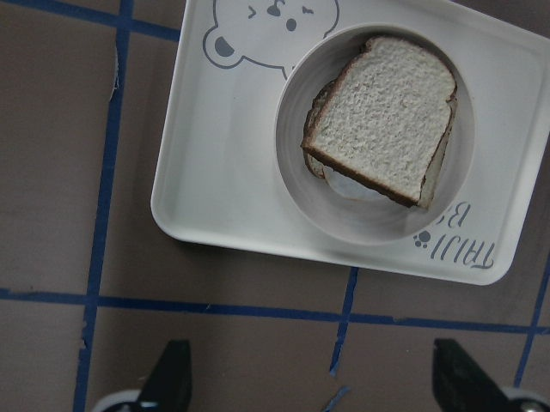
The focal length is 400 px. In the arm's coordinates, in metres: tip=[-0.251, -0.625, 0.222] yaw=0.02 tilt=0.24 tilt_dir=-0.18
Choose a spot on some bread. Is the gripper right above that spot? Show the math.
Bread: at (381, 126)
Where the gripper would land: (234, 232)
Error right in the picture ≈ 0.121 m
Error up in the picture ≈ 0.098 m
Picture right, in the arm's axes = (cos(yaw), sin(yaw)) = (cos(0.02), sin(0.02)) = (1.000, 0.020)
Picture up, in the arm's axes = (-sin(yaw), cos(yaw)) = (-0.020, 1.000)
Move = error right × picture right + error up × picture up = 0.121 × (1.000, 0.020) + 0.098 × (-0.020, 1.000) = (0.119, 0.100) m
Goal = tip + move = (-0.251, -0.625) + (0.119, 0.100) = (-0.132, -0.525) m
Length of the move = √(0.119² + 0.100²) = 0.155 m
Lined up (within 0.02 m)? 0.155 ≥ 0.02, so no
